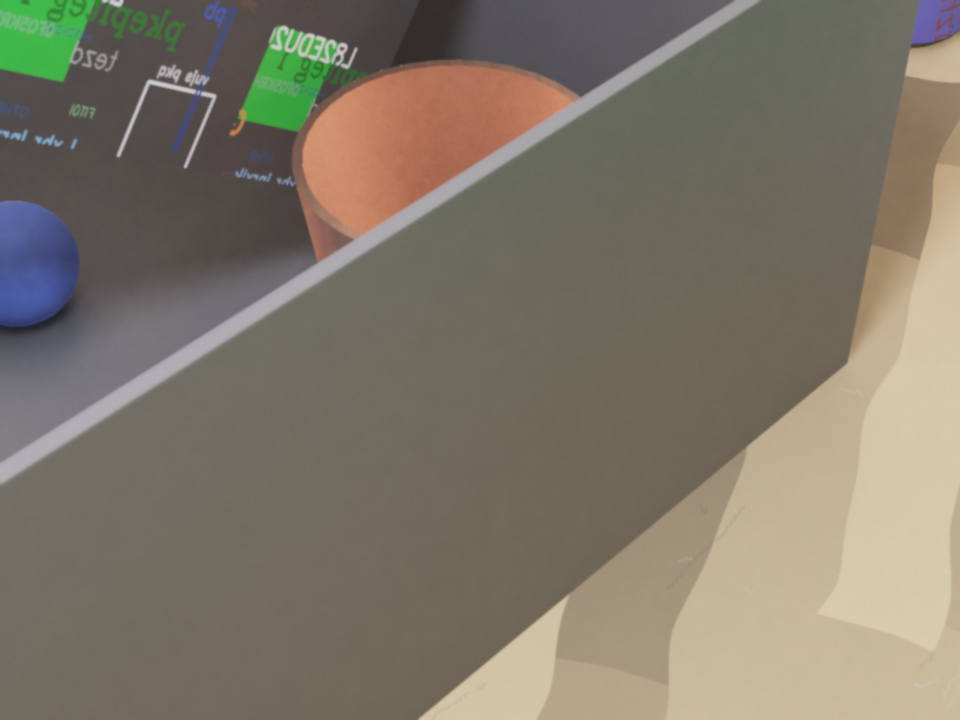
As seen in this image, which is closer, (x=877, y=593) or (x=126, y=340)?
(x=877, y=593)

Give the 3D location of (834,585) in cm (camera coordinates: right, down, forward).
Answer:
(10.0, 6.4, 52.4)

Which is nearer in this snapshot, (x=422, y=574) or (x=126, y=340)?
(x=422, y=574)

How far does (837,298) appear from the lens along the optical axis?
556 millimetres

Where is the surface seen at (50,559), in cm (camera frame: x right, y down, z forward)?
(-8.0, 3.7, 34.3)

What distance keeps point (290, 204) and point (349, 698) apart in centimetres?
23.1

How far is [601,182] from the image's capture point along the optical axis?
0.42 metres

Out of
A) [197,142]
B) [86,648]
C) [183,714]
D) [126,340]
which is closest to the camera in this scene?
[86,648]

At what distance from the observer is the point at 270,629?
413 mm

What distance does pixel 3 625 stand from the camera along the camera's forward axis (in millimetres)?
343

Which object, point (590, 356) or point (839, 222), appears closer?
point (590, 356)

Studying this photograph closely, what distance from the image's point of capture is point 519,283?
41.6 centimetres

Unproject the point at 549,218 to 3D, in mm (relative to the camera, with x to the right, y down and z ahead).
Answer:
(15, -31, 412)

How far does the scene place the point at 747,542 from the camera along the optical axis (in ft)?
1.76

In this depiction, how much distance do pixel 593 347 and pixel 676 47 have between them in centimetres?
8.0

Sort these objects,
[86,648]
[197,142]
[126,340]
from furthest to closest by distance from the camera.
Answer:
[126,340], [197,142], [86,648]

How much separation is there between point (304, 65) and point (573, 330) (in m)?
0.14

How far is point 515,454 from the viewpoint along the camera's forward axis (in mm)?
456

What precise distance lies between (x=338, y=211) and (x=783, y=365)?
0.459 feet

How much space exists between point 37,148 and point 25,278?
10.7 centimetres

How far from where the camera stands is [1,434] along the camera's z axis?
0.56m

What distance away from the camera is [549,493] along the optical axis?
0.48m
